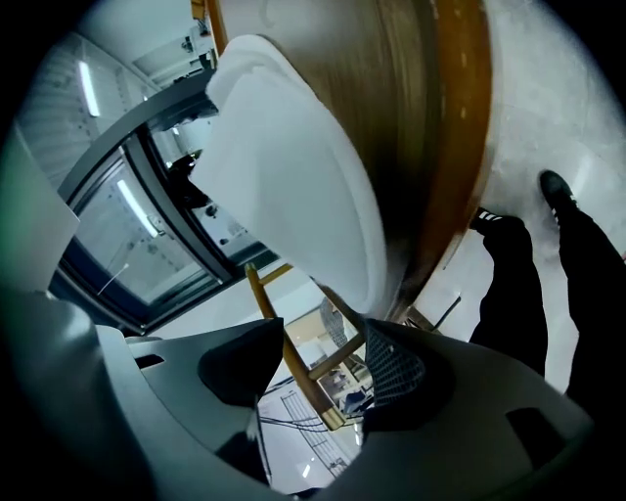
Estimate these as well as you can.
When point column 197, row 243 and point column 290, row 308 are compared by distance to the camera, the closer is point column 197, row 243.
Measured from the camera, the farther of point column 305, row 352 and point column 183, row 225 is point column 305, row 352.
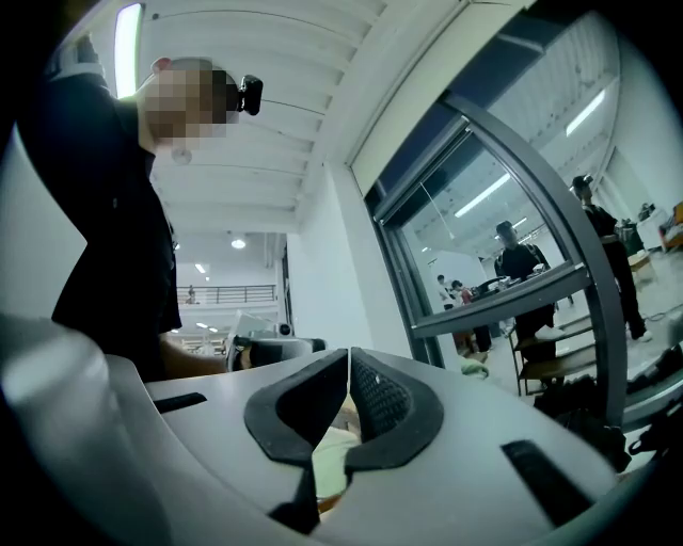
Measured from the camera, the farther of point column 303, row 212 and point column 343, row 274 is point column 303, row 212.
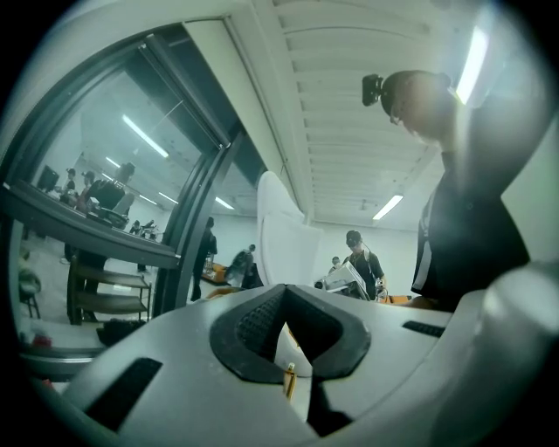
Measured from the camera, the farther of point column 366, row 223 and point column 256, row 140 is point column 366, row 223.
